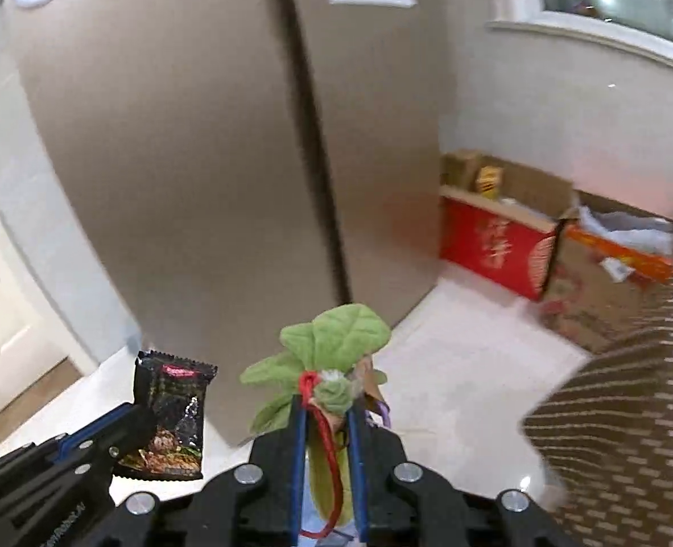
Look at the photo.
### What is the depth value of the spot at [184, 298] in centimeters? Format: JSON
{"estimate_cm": 56.9}

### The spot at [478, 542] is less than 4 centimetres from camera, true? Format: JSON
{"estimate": false}

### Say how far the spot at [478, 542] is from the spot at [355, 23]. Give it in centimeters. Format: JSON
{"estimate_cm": 77.0}

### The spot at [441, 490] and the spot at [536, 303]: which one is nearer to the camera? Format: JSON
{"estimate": "spot at [441, 490]"}

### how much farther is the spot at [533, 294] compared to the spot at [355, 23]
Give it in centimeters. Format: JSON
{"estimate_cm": 52.6}

